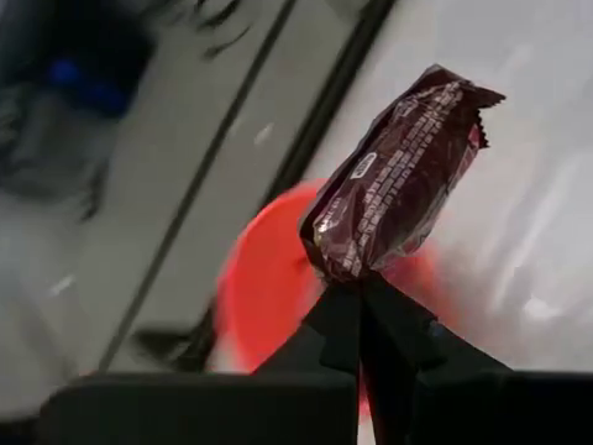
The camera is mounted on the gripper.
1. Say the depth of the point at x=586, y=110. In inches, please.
11 inches
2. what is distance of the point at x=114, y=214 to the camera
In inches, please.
80 inches
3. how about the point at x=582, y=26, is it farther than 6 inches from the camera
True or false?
true
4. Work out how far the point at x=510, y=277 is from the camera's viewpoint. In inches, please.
11 inches
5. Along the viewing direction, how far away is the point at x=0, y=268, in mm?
2516 millimeters
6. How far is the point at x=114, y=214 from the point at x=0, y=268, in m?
1.08 meters
